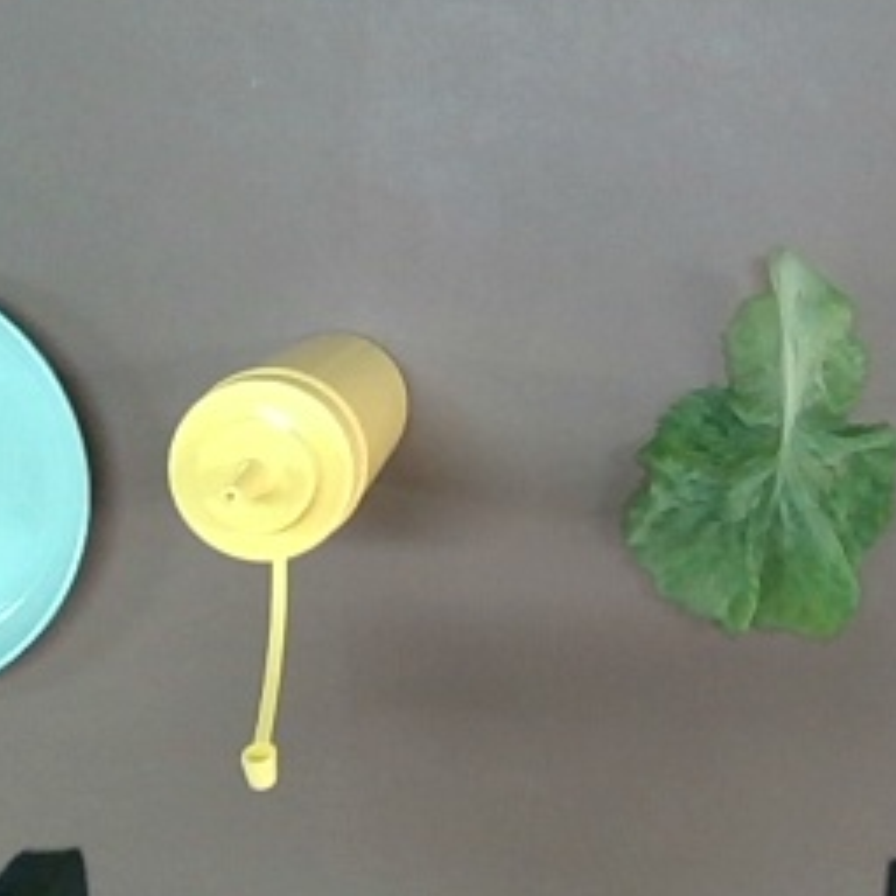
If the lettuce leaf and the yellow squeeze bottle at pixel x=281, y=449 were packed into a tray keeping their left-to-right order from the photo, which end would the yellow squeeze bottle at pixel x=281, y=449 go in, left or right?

left

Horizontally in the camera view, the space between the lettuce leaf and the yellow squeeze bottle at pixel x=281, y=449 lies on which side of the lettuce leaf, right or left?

left

